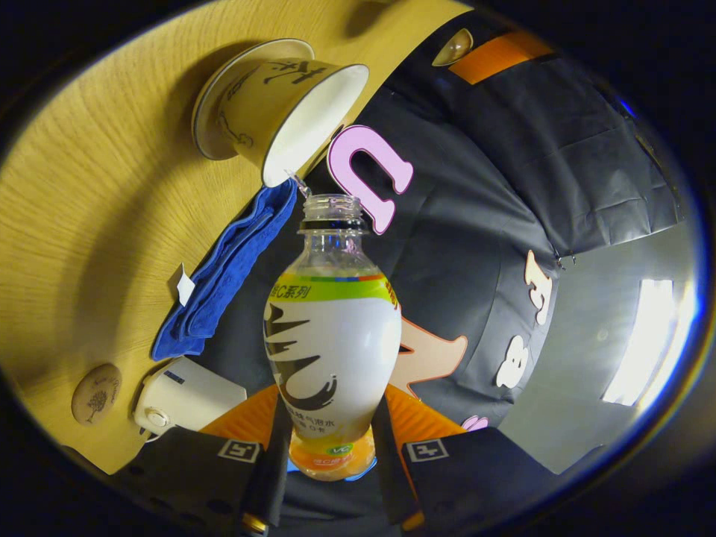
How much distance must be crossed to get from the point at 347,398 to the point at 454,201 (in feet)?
2.19

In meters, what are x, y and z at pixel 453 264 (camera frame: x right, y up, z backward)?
(0.284, 0.015, -0.667)

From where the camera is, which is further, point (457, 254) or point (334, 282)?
point (457, 254)

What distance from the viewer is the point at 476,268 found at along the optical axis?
683 mm

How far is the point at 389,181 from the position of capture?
0.58 meters

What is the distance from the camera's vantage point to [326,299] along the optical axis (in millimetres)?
77

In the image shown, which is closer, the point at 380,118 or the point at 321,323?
the point at 321,323

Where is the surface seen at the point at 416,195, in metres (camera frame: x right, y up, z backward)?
(0.162, 0.225, -0.603)

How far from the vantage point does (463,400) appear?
635 mm

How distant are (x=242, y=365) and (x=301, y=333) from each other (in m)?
0.49

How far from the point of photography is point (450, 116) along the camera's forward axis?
21.89 inches

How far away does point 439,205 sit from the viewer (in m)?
0.61

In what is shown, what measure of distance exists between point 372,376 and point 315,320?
0.111 feet

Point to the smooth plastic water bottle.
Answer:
(331, 350)

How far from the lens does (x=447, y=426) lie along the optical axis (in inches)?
3.04

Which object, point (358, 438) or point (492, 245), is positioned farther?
point (492, 245)

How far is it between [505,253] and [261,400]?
809mm

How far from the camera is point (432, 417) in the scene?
0.281ft
